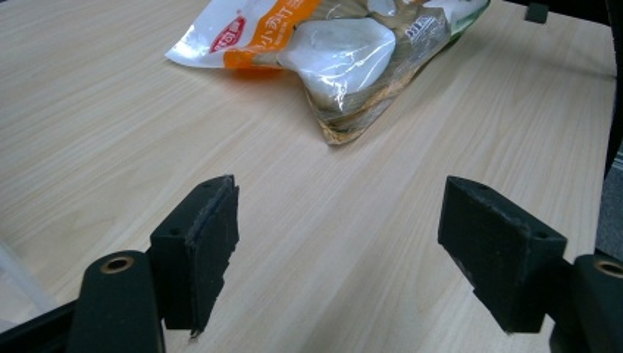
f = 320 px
The camera is separated from the spot at pixel [606, 61] by 30 centimeters.
The distance from the camera to the spot at pixel [313, 308] is 16 centimeters.
Straight-line distance, the spot at pixel [606, 61] to the spot at pixel [38, 34]: 55 centimeters.
The photo places the spot at pixel [21, 41] at a depth of 31 centimeters.
